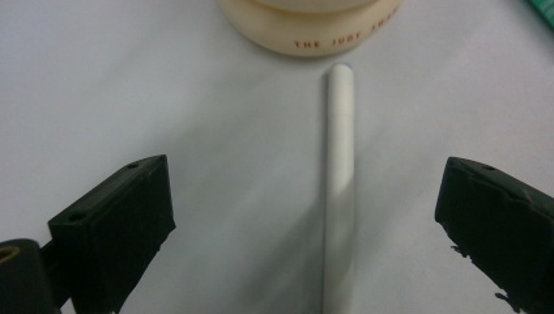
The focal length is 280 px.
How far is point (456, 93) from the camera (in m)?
0.147
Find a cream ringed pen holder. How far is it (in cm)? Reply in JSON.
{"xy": [301, 28], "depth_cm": 12.3}
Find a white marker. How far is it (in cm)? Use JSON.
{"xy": [339, 211], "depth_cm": 13.4}
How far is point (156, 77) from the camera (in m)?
0.156
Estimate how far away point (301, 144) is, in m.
0.145
